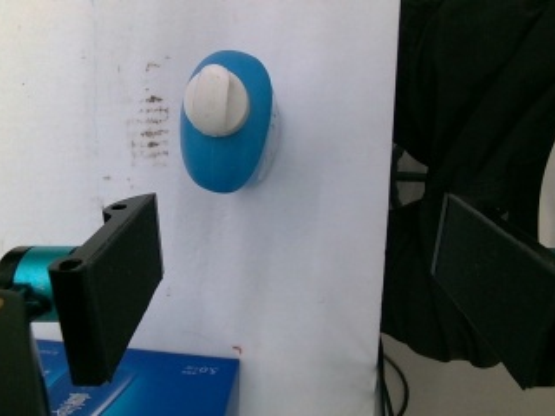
Query: Distance from the spot at pixel 543,279 to the bottle near 229,130?
[A] 15 centimetres
[B] 31 centimetres
Result: A
Query: How far is the spot at pixel 427,387 from the spot at pixel 259,293?
[A] 141 centimetres
[B] 218 centimetres
[C] 92 centimetres
Result: C
Query: What's nearer the camera in this picture, the spot at pixel 543,279 or the spot at pixel 427,387?
[A] the spot at pixel 543,279
[B] the spot at pixel 427,387
Result: A
Query: How much distance lies between the spot at pixel 538,42 and the spot at pixel 333,125, point to point?
[A] 20 centimetres
[B] 42 centimetres
Result: A
